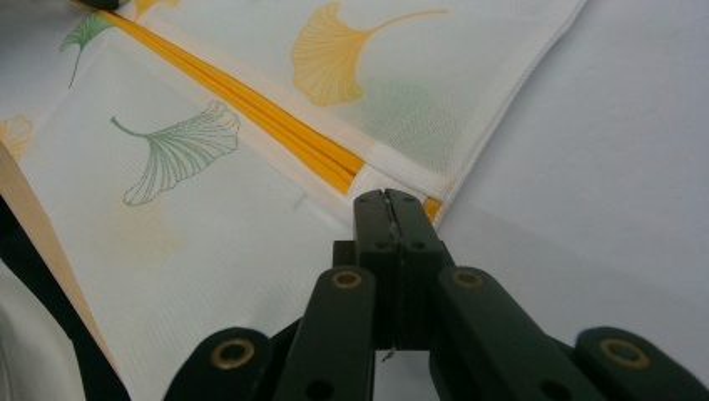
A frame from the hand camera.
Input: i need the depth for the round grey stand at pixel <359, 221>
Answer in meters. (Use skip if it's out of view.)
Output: skip
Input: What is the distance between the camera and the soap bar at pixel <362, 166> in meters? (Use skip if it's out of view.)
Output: skip
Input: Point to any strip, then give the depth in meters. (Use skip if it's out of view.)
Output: <251, 107>, 0.148 m
